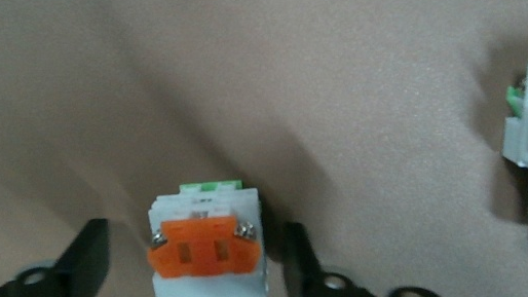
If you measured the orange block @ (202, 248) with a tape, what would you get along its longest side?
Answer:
3.4 cm
